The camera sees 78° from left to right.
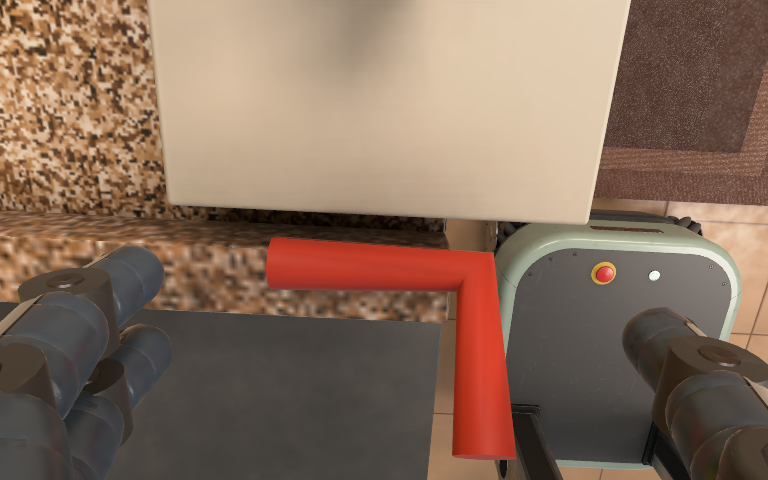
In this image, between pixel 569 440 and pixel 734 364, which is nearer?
pixel 734 364

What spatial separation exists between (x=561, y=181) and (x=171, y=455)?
604 millimetres

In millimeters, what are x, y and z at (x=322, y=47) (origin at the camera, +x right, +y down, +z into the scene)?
(-18, -57, 140)

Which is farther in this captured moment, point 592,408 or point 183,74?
point 592,408

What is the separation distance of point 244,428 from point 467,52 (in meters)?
0.545

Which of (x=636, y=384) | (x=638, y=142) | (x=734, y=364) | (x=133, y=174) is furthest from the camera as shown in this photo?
(x=638, y=142)

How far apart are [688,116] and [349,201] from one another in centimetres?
115.8

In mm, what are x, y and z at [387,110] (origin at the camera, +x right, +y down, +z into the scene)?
(1, -40, 145)

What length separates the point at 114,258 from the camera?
112 mm

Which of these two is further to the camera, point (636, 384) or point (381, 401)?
point (636, 384)

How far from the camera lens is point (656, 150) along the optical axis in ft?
3.537

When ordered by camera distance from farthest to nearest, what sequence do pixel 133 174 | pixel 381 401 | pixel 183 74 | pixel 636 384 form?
pixel 636 384, pixel 381 401, pixel 133 174, pixel 183 74

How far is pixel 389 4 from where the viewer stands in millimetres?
136

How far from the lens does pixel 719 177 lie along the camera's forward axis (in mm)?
1100

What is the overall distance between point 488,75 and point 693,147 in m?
1.157

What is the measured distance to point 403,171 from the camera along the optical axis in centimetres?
15.1

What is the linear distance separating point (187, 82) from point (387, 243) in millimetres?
92

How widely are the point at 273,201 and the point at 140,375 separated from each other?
0.065m

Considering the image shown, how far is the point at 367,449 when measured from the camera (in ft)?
1.878

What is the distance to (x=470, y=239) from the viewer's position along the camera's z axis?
117.9cm

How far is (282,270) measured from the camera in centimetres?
13.3

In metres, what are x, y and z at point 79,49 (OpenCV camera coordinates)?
(-0.121, -0.076, 0.188)

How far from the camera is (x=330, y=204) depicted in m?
0.155
